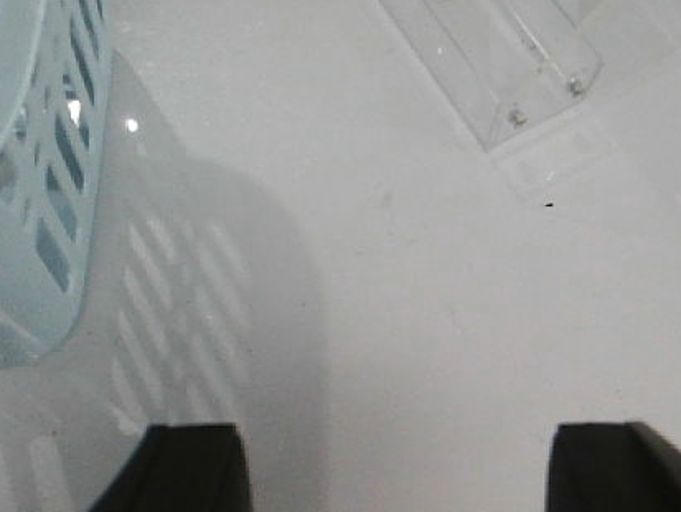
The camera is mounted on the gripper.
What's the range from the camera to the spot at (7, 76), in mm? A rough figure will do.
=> Close to 163 millimeters.
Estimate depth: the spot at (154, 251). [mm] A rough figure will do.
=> About 338 millimeters.
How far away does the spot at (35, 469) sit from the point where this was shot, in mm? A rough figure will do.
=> I'd estimate 306 millimeters.
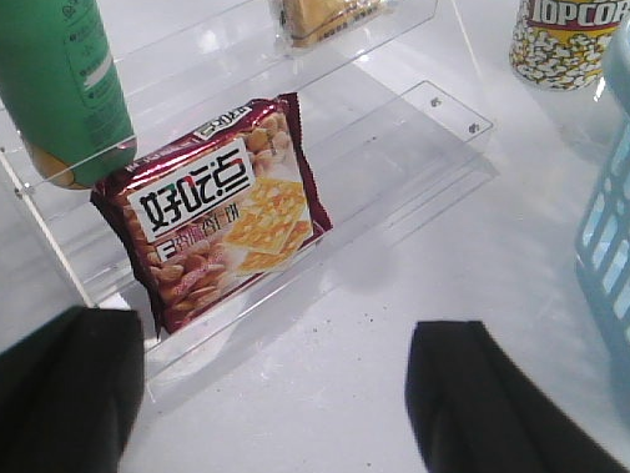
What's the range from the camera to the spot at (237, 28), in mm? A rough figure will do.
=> Close to 651 millimeters.
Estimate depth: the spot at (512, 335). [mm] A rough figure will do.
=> About 433 millimeters.
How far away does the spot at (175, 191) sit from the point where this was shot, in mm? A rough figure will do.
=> I'd estimate 359 millimeters.
